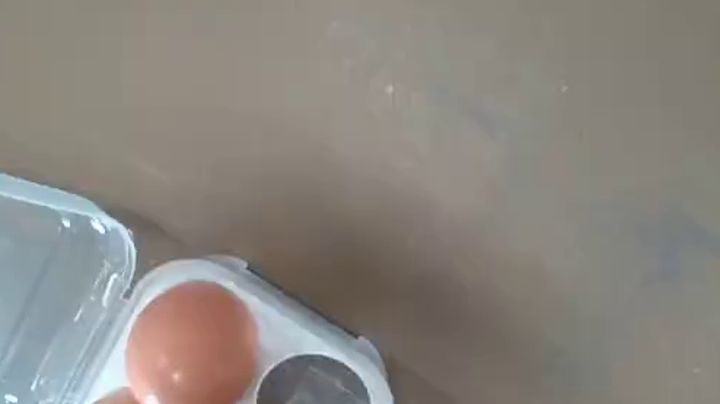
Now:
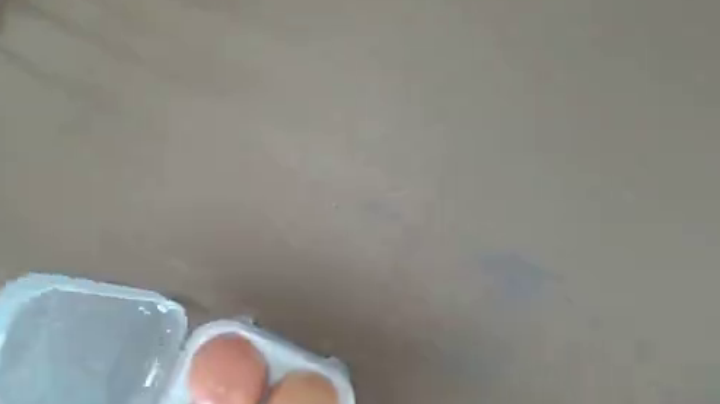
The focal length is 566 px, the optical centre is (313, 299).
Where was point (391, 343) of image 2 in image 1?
[454, 327]
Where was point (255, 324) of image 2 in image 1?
[250, 272]
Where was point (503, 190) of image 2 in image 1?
[678, 105]
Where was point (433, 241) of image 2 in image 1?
[547, 175]
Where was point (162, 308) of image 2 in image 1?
[99, 227]
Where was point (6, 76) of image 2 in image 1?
out of view
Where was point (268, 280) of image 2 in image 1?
[278, 206]
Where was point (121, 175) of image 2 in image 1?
[64, 9]
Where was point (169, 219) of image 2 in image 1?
[134, 89]
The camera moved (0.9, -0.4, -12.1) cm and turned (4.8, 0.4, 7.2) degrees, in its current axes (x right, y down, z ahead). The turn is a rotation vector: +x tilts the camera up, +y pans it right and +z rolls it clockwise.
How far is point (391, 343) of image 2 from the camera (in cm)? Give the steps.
Match in image 1: (454, 327)
Lens distortion: small
Without the rotation = (454, 327) rotated by (-4.8, -0.4, -7.2) degrees = (456, 357)
Shift in x = 456 − 391 = 65 px
Pixels from centre = 456 − 313 = 143 px
Depth = (focal length × move right − pixels from centre × move ahead) ÷ shift = (566 × 0.9 − 143 × (-12.1)) ÷ 65 = (509.4 − (-1730.3)) ÷ 65 = 2239.7 ÷ 65 = 34.5 cm
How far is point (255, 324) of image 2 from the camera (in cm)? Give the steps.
Match in image 1: (250, 272)
Lens distortion: small
Without the rotation = (250, 272) rotated by (-4.8, -0.4, -7.2) degrees = (246, 328)
Shift in x = 246 − 255 = -9 px, too small to triangulate
Depth ≈ 34.4 cm
